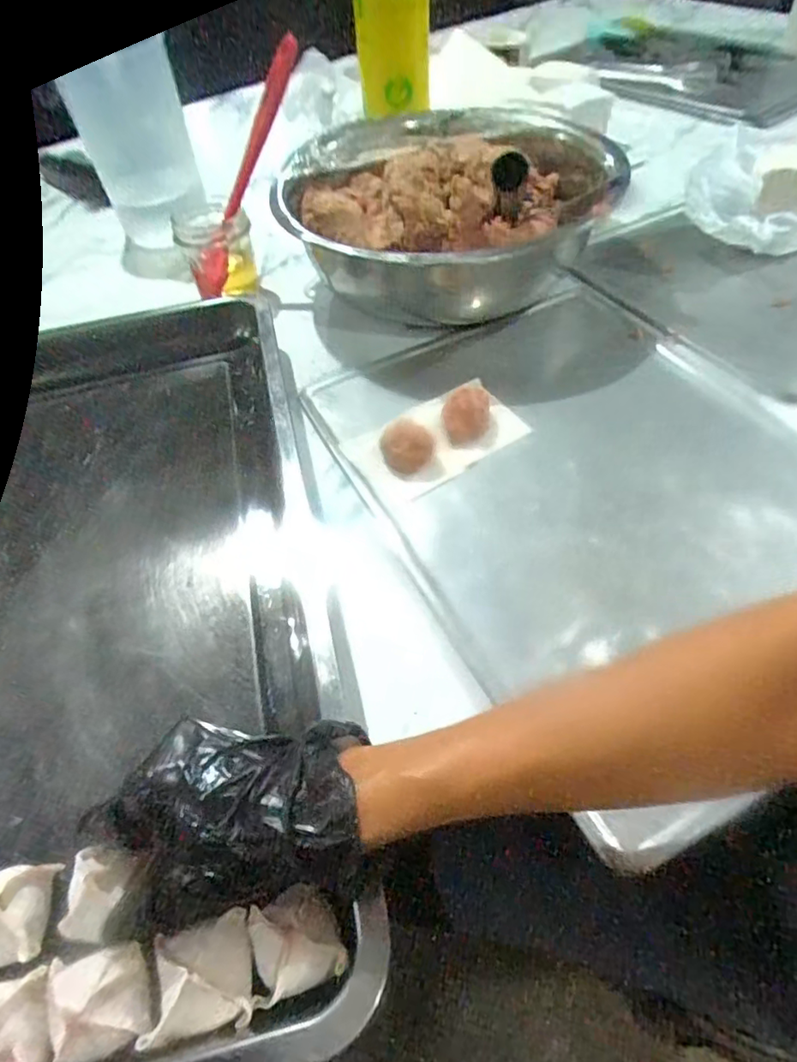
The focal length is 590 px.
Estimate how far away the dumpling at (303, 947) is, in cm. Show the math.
Edge pixels: (309, 887), (257, 1007)
Real size parallel to the image plane: about 6.0 cm
Size in pixels = sqrt((309 - 257)^2 + (1007 - 887)^2) = 131 px
Distance from the camera = focal length * real size / size in pixels = 590 * 6.0 / 131 = 27.0 cm
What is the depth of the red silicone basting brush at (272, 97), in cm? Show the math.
Edge pixels: (287, 33), (202, 297)
Real size parallel to the image plane: about 26.6 cm
Size in pixels = sqrt((287 - 202)^2 + (297 - 33)^2) = 277 px
Distance from the camera = focal length * real size / size in pixels = 590 * 26.6 / 277 = 56.7 cm
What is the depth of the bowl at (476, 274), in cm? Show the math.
Edge pixels: (269, 209), (630, 172)
Real size parallel to the image plane: about 38.7 cm
Size in pixels = sqrt((630 - 269)^2 + (209 - 172)^2) = 363 px
Distance from the camera = focal length * real size / size in pixels = 590 * 38.7 / 363 = 62.9 cm
